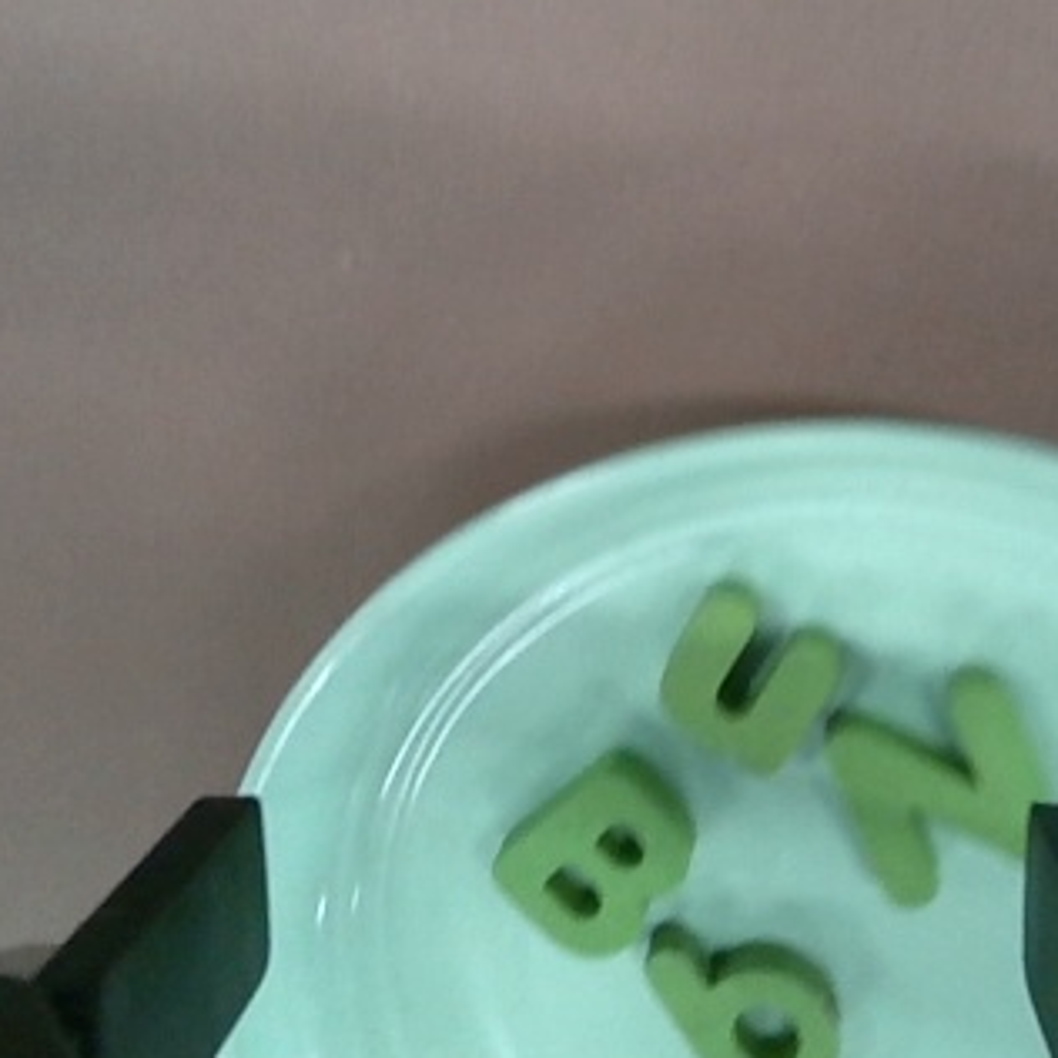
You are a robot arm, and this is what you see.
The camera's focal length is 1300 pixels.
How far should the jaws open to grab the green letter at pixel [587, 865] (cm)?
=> 2.2 centimetres
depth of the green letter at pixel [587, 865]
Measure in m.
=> 0.204 metres
